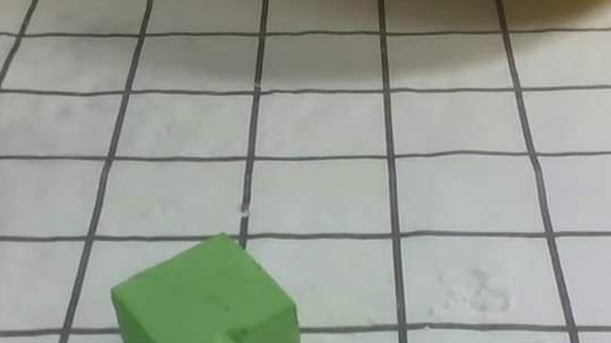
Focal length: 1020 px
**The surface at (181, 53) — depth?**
40.8 centimetres

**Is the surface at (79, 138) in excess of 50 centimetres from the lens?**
no

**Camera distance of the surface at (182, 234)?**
32.4 centimetres

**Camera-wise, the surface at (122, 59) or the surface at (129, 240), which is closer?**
the surface at (129, 240)

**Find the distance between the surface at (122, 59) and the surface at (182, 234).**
10.9 centimetres

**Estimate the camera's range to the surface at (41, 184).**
34.5 centimetres

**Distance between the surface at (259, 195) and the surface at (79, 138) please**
7.2 centimetres

